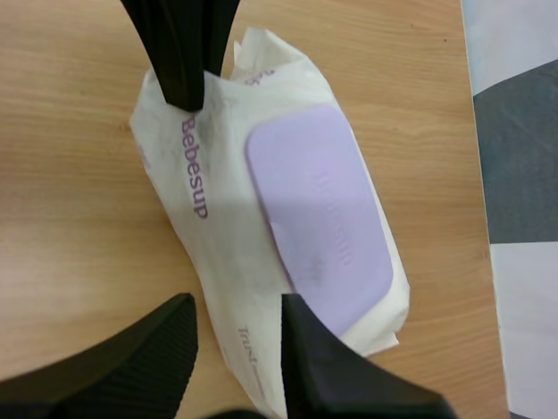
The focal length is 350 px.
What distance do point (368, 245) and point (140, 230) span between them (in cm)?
14.1

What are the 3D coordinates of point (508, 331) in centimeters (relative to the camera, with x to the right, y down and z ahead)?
(21.6, 11.5, 32.2)

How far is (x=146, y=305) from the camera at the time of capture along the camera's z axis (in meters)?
0.216

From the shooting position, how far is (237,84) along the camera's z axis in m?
0.167

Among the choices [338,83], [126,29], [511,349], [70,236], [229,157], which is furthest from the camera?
[511,349]

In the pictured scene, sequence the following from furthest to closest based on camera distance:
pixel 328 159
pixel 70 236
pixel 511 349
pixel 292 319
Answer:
pixel 511 349, pixel 70 236, pixel 328 159, pixel 292 319

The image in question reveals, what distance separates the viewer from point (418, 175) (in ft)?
1.030

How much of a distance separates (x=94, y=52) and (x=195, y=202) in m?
0.137

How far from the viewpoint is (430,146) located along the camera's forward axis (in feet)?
1.065

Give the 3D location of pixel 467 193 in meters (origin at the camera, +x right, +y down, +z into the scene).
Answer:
(0.184, -0.016, 0.335)

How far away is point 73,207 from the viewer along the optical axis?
0.208m

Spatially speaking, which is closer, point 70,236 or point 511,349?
point 70,236

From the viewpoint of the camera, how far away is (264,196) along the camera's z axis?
6.32 inches

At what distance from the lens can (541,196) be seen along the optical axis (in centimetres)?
30.3

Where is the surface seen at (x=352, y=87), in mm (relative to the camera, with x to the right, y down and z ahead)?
(63, -106, 298)

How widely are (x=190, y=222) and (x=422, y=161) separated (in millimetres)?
232

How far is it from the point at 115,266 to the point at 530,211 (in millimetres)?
344

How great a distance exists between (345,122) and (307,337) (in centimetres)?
14.3

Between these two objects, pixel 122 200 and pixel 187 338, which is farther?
pixel 122 200

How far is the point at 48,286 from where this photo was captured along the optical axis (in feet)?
0.649

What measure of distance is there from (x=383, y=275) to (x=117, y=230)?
0.537 ft

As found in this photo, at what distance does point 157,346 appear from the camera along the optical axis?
0.286ft

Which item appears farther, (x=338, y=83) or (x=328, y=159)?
(x=338, y=83)
